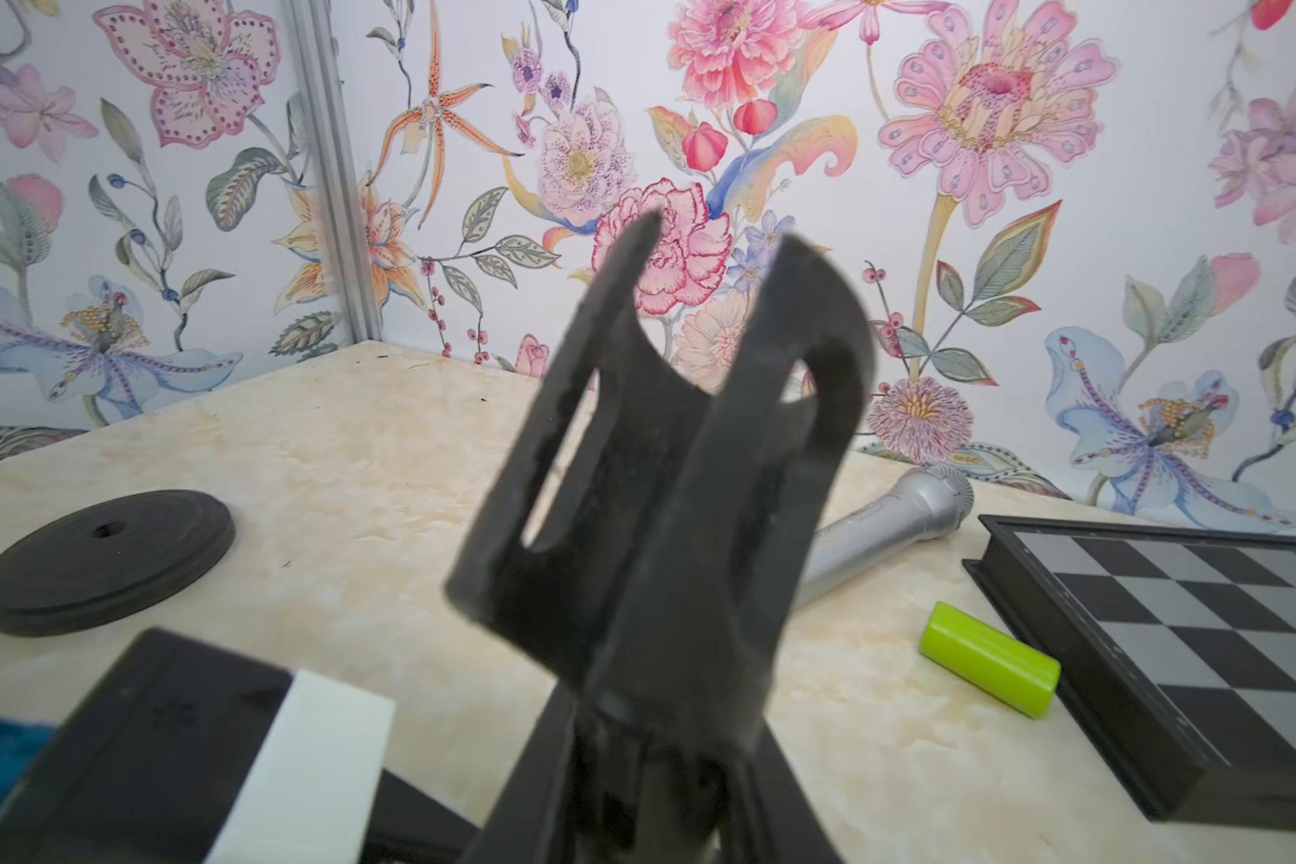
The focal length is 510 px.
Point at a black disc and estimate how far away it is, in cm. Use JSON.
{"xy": [110, 560], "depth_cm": 29.9}
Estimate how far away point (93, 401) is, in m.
0.502
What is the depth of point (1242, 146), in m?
0.365
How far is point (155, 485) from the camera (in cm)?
39.3
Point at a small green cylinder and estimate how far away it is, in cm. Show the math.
Pixel: (977, 652)
Endpoints: (977, 686), (1004, 634)
Apparent size = √((1004 - 977)² + (686 - 634)²) = 59 px
Physical size ≈ 3.0 cm
Distance from the camera = focal length · physical size / apparent size = 510 · 3.0 / 59 = 25.9 cm
